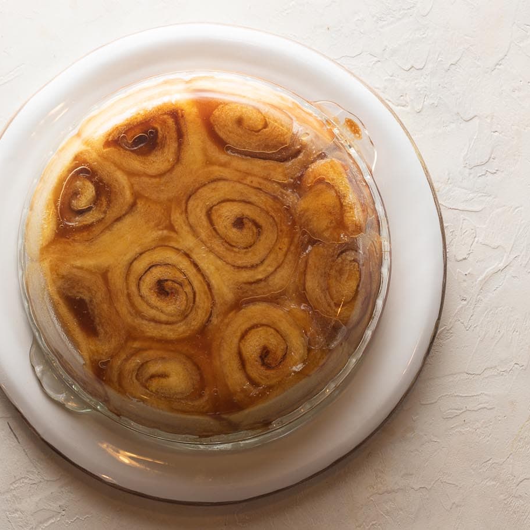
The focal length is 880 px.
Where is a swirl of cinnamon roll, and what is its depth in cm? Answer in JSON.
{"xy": [259, 140], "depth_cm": 55.1}
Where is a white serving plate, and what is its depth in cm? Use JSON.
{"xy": [139, 449], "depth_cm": 59.5}
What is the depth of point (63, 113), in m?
0.605
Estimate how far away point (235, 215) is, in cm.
54.5
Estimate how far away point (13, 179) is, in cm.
60.1
